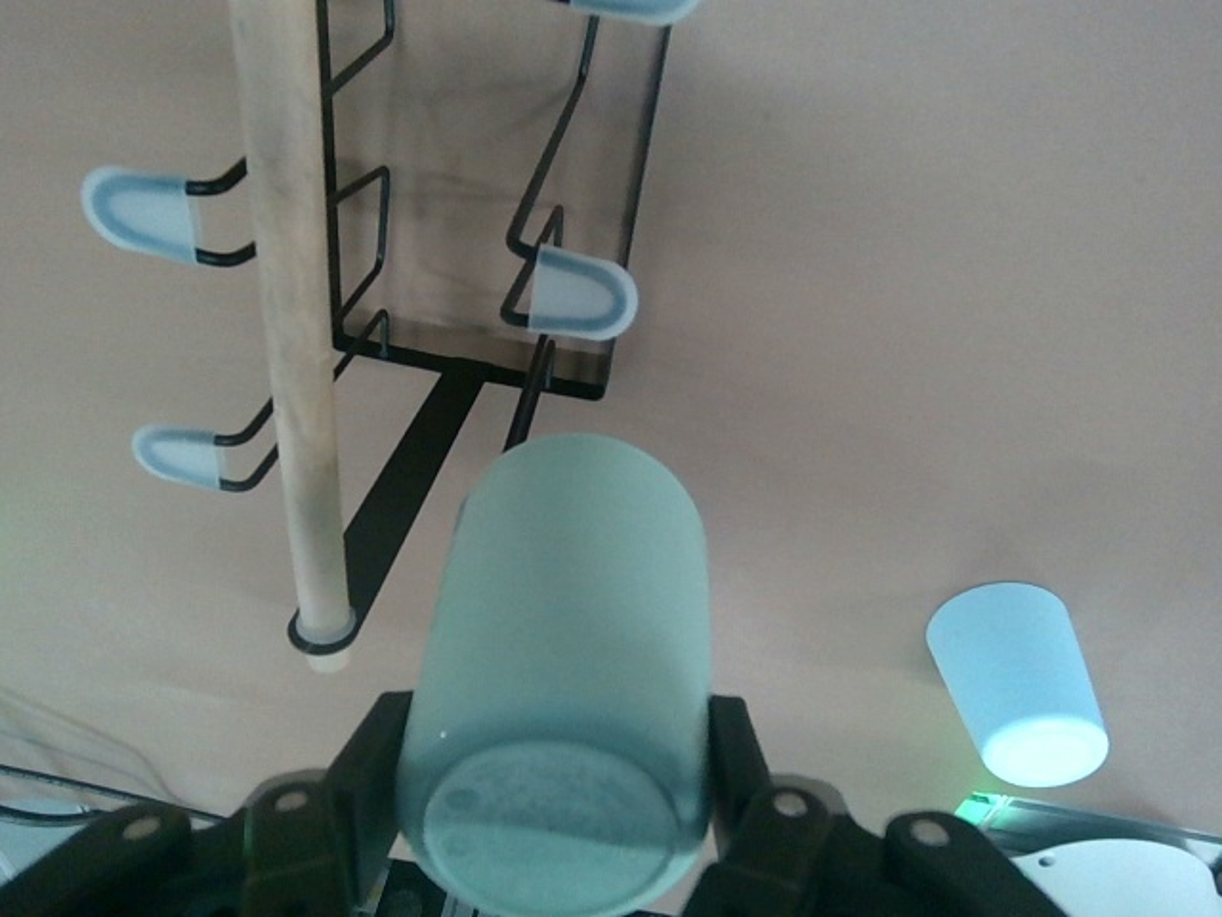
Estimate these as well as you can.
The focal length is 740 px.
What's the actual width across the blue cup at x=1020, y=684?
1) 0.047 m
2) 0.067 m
2
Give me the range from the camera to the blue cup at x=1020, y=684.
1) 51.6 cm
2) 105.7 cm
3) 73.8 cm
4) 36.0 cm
4
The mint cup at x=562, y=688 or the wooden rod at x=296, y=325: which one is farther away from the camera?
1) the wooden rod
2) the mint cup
1
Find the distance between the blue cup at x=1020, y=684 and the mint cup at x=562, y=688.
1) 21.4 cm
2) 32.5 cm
2
